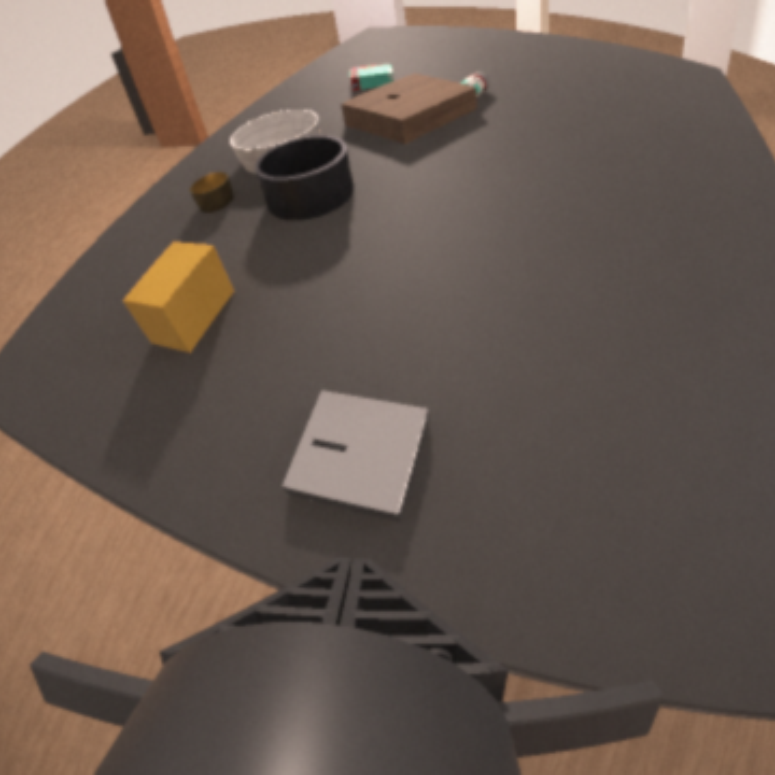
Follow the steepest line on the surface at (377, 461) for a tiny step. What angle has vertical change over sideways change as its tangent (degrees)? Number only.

0

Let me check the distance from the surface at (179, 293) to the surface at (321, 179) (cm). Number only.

15.3

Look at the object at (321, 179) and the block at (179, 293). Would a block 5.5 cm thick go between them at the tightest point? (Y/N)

Y

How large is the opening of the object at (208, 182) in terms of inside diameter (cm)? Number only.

3.8

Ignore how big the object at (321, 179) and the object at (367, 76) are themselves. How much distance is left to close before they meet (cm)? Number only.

23.1

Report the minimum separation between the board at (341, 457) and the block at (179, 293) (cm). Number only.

11.1

